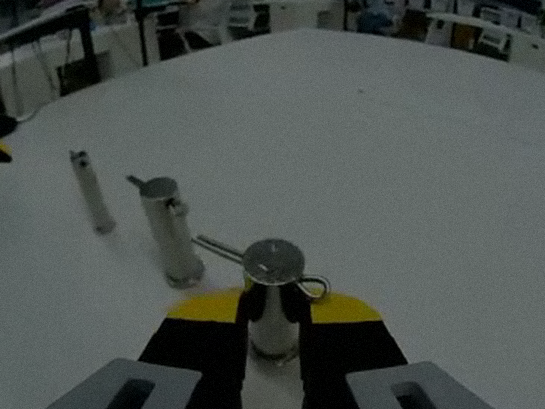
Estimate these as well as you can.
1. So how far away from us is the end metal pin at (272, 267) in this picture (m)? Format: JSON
{"estimate_m": 0.099}
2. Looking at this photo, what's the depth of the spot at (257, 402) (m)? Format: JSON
{"estimate_m": 0.123}
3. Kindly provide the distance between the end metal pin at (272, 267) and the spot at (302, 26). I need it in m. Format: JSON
{"estimate_m": 3.580}
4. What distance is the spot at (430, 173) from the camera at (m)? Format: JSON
{"estimate_m": 0.257}
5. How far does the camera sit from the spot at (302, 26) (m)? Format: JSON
{"estimate_m": 3.072}
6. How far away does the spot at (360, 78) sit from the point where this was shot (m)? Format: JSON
{"estimate_m": 0.488}
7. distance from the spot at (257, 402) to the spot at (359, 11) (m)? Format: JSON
{"estimate_m": 4.440}
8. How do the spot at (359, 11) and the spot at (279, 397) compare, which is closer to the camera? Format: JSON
{"estimate": "spot at (279, 397)"}
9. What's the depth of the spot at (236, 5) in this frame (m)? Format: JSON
{"estimate_m": 3.155}
